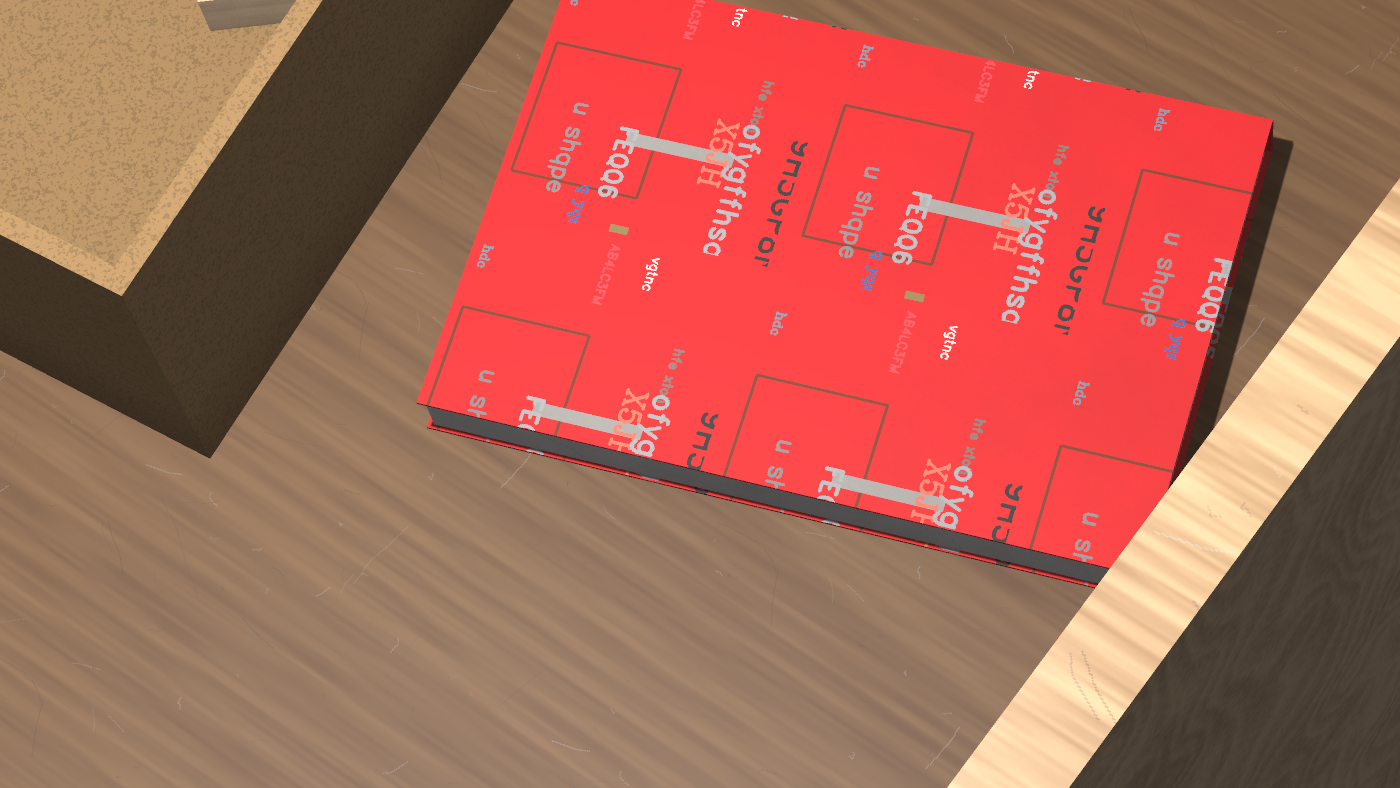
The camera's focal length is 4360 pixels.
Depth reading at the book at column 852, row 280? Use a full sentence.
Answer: The book at column 852, row 280 is at a depth of 1.37 m.
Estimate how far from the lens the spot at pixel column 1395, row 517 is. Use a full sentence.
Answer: The depth of the spot at pixel column 1395, row 517 is 1.00 m.
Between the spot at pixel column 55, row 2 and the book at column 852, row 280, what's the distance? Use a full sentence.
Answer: The distance from the spot at pixel column 55, row 2 to the book at column 852, row 280 is 0.30 m.
